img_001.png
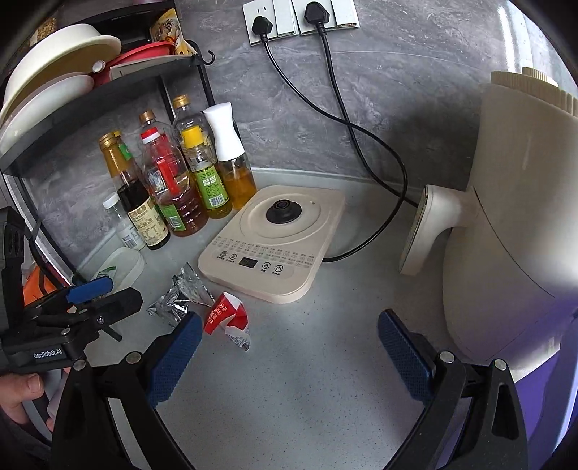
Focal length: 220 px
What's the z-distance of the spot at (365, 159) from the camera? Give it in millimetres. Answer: Roughly 315 millimetres.
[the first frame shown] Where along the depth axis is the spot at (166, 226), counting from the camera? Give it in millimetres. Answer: Roughly 401 millimetres.
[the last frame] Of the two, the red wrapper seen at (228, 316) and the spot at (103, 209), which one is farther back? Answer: The spot at (103, 209).
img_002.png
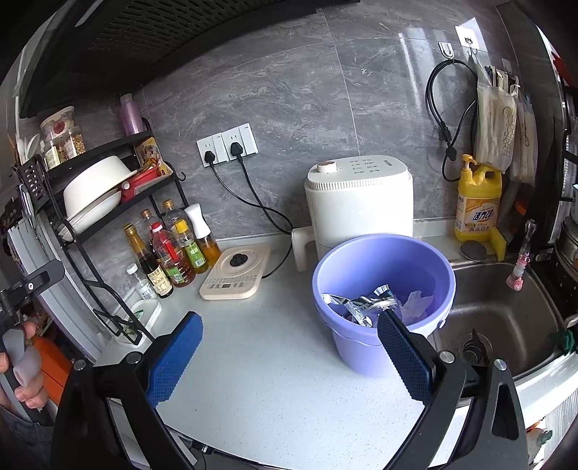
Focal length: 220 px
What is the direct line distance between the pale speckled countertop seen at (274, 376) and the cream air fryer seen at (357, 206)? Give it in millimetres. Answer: Roughly 316 millimetres.
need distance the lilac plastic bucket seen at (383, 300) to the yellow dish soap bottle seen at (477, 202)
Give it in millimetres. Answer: Roughly 422 millimetres.
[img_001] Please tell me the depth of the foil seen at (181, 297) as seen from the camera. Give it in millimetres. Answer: Roughly 242 millimetres.
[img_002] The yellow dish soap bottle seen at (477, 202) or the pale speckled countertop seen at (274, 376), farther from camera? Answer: The yellow dish soap bottle.
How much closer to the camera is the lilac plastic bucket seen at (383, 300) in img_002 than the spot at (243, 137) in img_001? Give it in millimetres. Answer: 140 millimetres.
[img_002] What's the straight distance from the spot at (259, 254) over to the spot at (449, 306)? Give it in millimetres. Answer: Roughly 514 millimetres.
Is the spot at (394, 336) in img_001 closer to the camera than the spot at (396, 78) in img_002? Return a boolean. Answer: True
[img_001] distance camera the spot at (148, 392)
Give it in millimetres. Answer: Roughly 52 millimetres.
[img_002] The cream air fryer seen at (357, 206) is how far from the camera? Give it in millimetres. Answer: Roughly 331 millimetres.
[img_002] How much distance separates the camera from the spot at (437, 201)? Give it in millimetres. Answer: Roughly 503 millimetres.
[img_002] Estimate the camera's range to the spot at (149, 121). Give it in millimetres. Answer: Roughly 525 millimetres.
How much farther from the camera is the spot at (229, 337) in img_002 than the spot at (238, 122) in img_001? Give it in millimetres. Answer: 62 millimetres.
